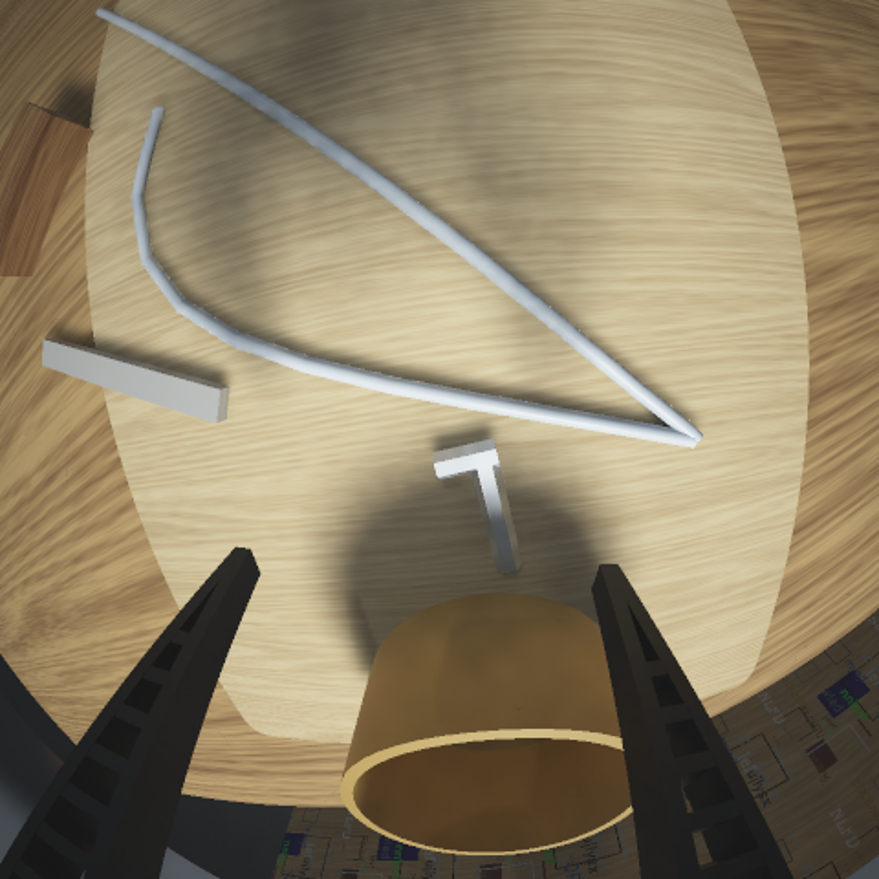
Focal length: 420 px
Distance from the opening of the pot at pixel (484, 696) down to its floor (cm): 6.0
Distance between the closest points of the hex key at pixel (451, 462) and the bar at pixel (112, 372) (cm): 7.5
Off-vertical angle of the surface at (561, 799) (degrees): 0
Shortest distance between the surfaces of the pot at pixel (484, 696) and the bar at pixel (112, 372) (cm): 10.2
